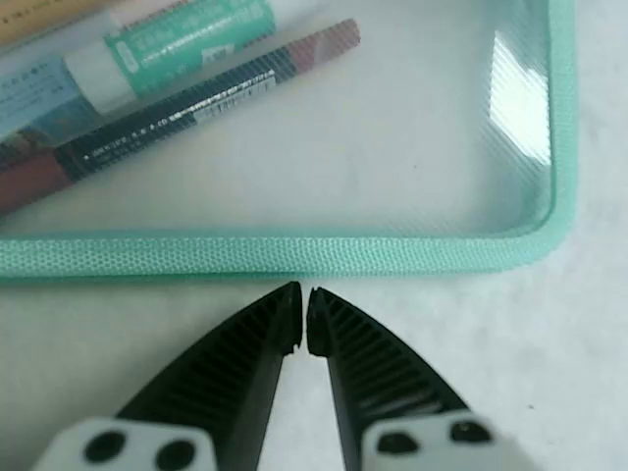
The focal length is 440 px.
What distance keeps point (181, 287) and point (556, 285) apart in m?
0.124

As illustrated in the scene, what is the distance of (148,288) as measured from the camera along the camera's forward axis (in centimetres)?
13.7

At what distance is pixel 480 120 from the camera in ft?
0.511

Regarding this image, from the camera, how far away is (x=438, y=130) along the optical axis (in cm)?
15.4

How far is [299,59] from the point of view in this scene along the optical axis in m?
0.149

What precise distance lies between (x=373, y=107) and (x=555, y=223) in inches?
2.90

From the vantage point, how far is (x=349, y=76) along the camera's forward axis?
0.149 metres

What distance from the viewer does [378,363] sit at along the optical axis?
0.320 ft

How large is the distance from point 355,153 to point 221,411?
94mm

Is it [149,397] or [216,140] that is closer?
[149,397]

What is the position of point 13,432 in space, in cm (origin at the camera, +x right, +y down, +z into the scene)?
(-9.0, 5.7, 12.7)

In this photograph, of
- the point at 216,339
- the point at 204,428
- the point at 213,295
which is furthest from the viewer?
the point at 213,295

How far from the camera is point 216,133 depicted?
144mm

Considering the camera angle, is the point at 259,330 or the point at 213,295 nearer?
the point at 259,330

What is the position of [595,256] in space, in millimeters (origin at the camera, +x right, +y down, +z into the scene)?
(93, 7, 153)

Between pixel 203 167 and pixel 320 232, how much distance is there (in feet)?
0.141

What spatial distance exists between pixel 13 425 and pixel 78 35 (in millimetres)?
120

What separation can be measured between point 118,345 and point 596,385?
0.505ft

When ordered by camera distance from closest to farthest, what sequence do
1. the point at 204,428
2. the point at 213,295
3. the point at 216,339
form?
1. the point at 204,428
2. the point at 216,339
3. the point at 213,295

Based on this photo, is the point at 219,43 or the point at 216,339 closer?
the point at 216,339

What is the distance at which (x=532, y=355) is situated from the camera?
0.480 feet

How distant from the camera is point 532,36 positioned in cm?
16.1

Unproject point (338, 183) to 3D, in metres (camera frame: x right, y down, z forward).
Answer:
(0.005, -0.018, 0.147)
